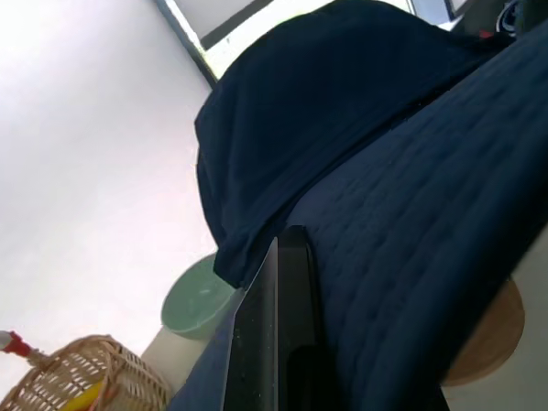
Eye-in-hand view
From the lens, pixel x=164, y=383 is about 15.9 in away.
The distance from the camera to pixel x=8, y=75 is 26.4 in.
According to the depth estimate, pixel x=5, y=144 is 25.4 in from the camera.
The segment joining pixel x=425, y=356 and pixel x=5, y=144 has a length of 31.1 in.
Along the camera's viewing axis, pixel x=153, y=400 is 14.7 in out.
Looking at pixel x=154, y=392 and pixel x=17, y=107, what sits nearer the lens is pixel x=154, y=392.
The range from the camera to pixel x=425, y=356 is 2.1 in.
